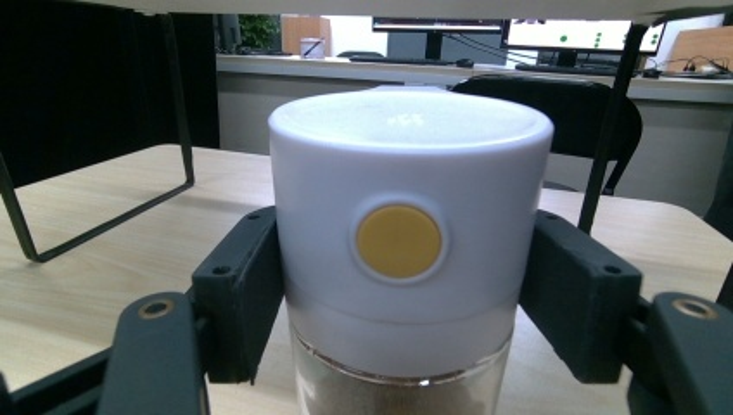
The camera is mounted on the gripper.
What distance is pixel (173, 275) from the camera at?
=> approx. 0.3 meters
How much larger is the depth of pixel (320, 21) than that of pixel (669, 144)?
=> approx. 2.9 meters
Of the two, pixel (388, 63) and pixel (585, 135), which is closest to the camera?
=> pixel (585, 135)
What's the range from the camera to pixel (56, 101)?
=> approx. 1.3 meters
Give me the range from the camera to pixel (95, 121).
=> approx. 1.4 meters
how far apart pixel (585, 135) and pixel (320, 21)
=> approx. 4.1 meters
